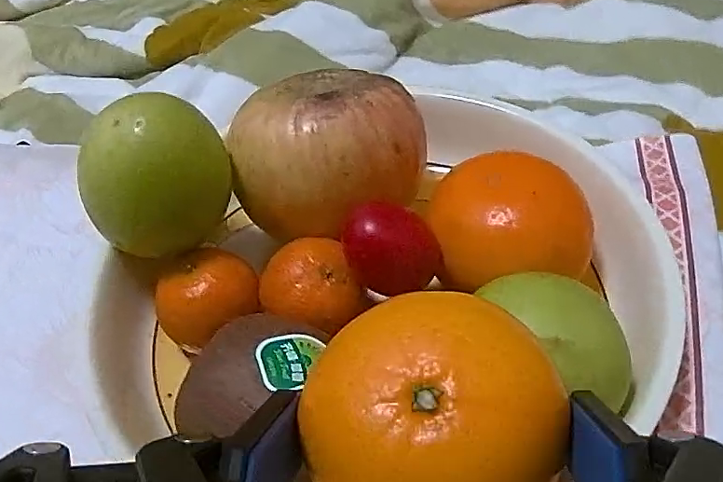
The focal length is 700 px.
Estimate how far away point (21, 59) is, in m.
0.710
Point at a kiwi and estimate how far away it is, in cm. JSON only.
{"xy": [225, 387], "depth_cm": 18.1}
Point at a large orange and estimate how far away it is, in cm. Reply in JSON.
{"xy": [431, 412], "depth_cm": 11.6}
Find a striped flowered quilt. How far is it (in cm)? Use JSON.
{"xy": [59, 29], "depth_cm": 73.5}
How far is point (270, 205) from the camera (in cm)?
23.0
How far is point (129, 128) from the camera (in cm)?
20.5
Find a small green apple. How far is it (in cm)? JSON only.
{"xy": [566, 315], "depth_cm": 18.2}
